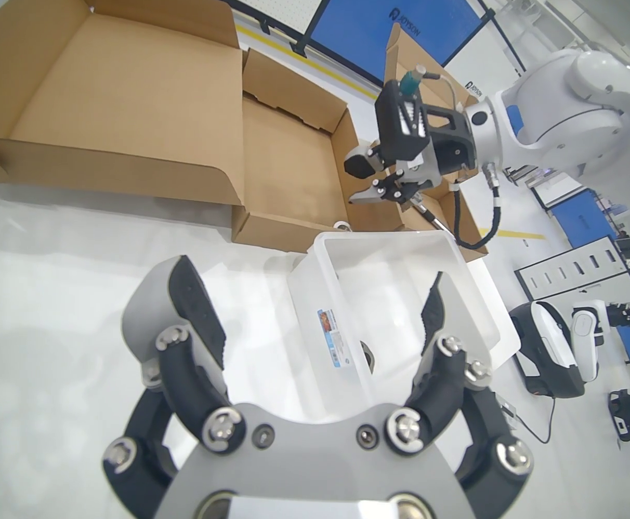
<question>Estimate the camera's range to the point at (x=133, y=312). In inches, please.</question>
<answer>3.2 inches</answer>
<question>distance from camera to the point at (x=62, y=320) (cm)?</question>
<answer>18.8 centimeters</answer>
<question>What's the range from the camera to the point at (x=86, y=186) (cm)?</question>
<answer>20.8 centimeters</answer>
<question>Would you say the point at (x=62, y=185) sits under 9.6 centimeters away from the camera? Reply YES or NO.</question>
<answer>NO</answer>
